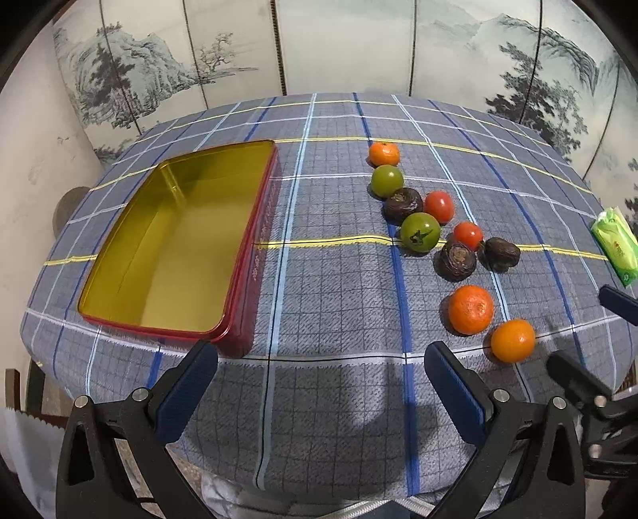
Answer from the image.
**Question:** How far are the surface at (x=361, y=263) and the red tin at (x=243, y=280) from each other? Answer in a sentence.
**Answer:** The Euclidean distance from the surface at (x=361, y=263) to the red tin at (x=243, y=280) measures 10.0 cm.

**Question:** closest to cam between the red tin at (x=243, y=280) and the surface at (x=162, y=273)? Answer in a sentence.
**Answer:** Out of the red tin at (x=243, y=280) and the surface at (x=162, y=273), closest to the camera is the red tin at (x=243, y=280).

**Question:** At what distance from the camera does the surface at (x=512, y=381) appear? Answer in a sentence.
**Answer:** The camera's distance to the surface at (x=512, y=381) comes out to 13.6 cm.

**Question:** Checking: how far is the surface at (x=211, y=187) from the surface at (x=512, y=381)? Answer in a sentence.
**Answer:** The 3D distance between the surface at (x=211, y=187) and the surface at (x=512, y=381) comes to 38.9 cm.

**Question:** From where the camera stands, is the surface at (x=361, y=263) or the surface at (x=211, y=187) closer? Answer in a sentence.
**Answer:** Looking at the surface at (x=361, y=263) and the surface at (x=211, y=187), what sits nearer the lens is the surface at (x=361, y=263).

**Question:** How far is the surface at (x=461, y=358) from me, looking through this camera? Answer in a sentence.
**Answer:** The distance between the lens and the surface at (x=461, y=358) is 15.6 cm.

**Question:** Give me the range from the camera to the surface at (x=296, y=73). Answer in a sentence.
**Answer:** The distance from the camera to the surface at (x=296, y=73) is 69.7 cm.

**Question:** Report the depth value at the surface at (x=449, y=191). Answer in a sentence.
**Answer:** The surface at (x=449, y=191) has a depth from the camera of 26.3 cm.

